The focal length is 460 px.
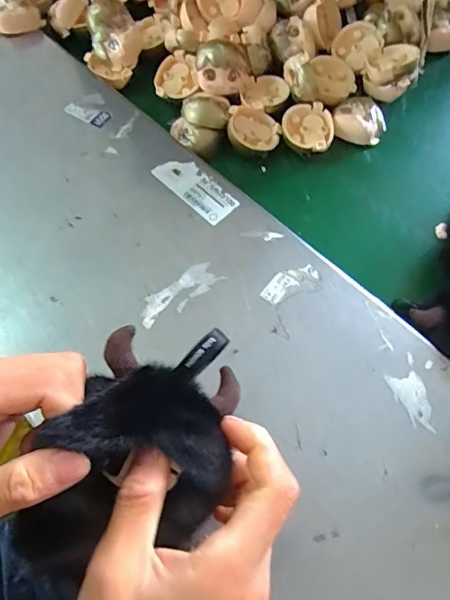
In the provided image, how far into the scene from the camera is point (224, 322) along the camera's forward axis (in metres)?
0.344

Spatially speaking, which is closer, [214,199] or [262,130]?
[214,199]

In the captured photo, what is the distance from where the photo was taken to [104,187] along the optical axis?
396 millimetres

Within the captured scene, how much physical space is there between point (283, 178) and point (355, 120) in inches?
3.28

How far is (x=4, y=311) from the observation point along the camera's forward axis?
0.357 meters

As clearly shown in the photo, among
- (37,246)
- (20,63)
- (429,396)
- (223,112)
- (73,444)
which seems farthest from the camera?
(20,63)

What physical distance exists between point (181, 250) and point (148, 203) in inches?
2.24

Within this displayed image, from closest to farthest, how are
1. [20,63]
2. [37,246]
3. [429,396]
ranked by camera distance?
[429,396], [37,246], [20,63]

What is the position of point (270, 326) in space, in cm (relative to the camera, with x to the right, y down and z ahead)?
(3.4, 2.0, 34.2)

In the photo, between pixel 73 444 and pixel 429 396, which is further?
pixel 429 396

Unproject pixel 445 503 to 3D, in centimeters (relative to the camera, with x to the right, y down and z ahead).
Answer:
(13.9, 12.8, 29.0)

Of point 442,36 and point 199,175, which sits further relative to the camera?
point 442,36

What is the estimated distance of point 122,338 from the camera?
234 millimetres

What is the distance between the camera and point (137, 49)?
1.489 feet

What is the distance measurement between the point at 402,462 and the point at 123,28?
0.462 metres

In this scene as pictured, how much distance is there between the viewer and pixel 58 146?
416 millimetres

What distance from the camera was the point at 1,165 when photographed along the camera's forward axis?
414 millimetres

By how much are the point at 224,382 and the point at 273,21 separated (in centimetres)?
38.6

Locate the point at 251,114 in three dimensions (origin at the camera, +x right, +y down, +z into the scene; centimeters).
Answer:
(2.4, -17.4, 43.0)

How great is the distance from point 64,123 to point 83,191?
3.16 inches

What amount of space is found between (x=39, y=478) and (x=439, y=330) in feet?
0.917

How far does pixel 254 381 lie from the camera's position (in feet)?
1.073

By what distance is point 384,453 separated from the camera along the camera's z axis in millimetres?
304
